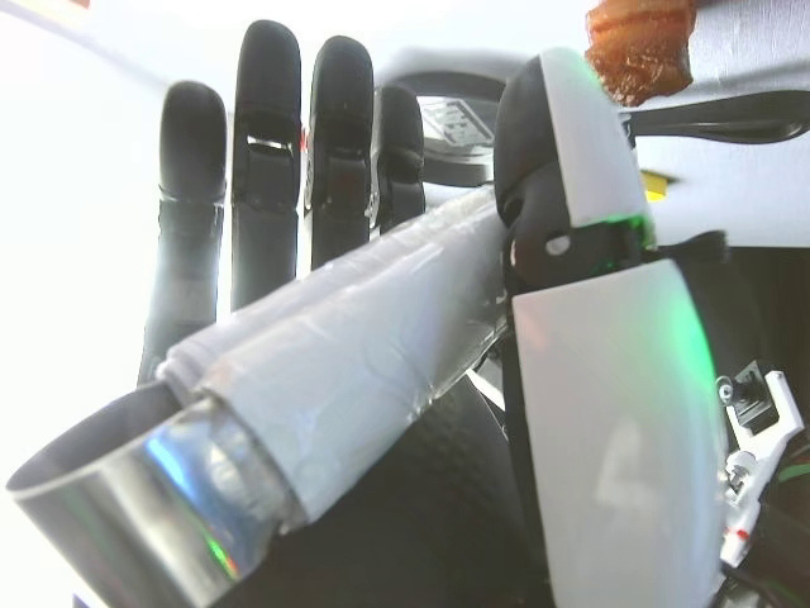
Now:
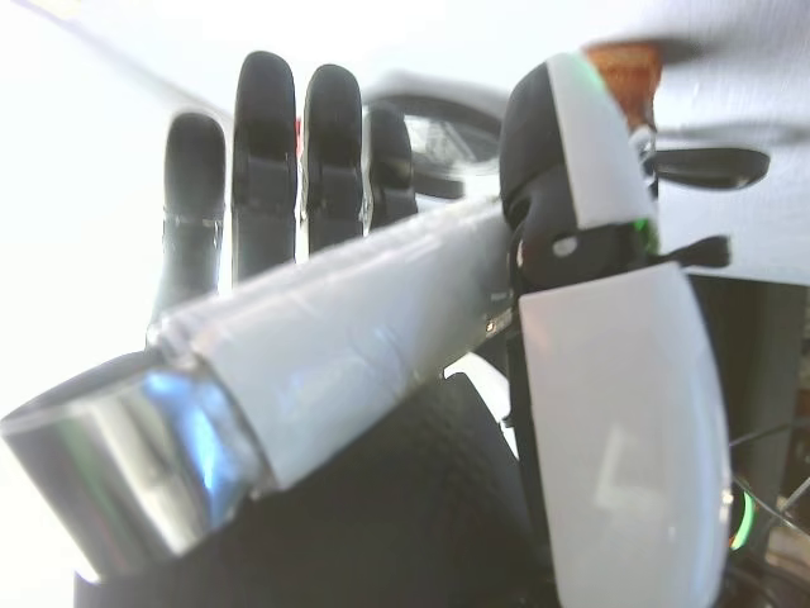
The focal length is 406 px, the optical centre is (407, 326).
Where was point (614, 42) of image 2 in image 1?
out of view
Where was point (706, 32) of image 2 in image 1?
out of view
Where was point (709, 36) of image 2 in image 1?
out of view
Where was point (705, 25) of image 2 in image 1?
out of view
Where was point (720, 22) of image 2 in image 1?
out of view
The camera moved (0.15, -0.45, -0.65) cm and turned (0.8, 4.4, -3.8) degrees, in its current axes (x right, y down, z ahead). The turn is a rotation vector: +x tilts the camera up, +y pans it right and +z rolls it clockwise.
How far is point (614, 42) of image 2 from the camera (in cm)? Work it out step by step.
Same point in image 1: out of view, so can't triangulate
Depth by eye ≈ 16.6 cm
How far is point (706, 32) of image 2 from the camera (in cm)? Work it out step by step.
Same point in image 1: out of view, so can't triangulate
Depth by eye ≈ 14.9 cm
